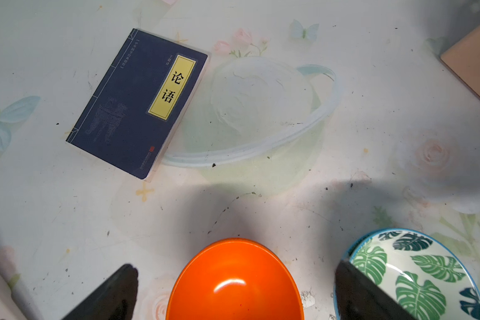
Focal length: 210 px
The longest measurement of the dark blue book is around 7.1 inches.
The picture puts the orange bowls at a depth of 9.0 inches.
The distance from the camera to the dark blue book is 11.3 inches.
